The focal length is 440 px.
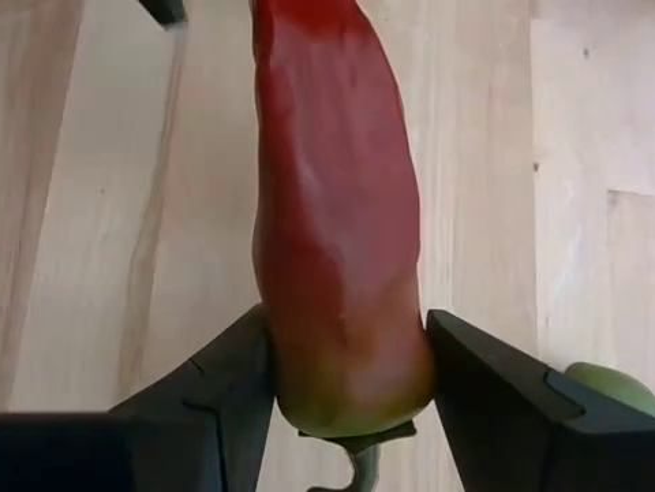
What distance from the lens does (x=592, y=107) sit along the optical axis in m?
0.258

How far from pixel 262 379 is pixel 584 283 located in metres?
0.214

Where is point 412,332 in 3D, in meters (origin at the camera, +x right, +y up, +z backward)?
(0.017, -0.017, -0.087)

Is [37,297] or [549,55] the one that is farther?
[549,55]

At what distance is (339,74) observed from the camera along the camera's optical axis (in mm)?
86

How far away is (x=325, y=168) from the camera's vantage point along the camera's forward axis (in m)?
0.083

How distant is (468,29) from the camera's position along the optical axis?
247 millimetres

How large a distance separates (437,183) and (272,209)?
0.159 meters

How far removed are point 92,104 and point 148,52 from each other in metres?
0.036

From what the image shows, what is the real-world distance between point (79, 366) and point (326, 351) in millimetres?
139

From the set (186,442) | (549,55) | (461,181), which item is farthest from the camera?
(549,55)

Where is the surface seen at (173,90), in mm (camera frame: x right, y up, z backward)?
(-71, 71, -203)

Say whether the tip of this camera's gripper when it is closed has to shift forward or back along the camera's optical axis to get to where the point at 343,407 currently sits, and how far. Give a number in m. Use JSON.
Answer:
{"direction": "back", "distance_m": 0.027}

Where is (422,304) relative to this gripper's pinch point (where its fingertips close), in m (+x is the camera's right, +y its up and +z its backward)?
(0.037, -0.009, -0.104)

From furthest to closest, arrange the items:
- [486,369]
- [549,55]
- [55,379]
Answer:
[549,55] > [55,379] > [486,369]

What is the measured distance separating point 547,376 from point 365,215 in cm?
4.1

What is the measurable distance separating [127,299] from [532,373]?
16.1cm

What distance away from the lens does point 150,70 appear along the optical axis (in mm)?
202

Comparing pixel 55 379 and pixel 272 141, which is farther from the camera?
pixel 55 379

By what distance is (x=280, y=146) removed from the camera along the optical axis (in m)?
0.081

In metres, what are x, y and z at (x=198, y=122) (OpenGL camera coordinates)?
(-0.060, 0.057, -0.203)

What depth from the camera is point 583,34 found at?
266 millimetres

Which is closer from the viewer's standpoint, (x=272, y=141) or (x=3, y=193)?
(x=272, y=141)

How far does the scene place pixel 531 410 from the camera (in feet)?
0.211

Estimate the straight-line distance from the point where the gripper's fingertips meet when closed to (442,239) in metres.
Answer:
0.124

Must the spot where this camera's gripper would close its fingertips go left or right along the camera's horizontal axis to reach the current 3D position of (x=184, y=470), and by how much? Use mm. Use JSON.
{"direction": "left", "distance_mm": 24}

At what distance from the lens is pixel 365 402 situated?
0.083 m
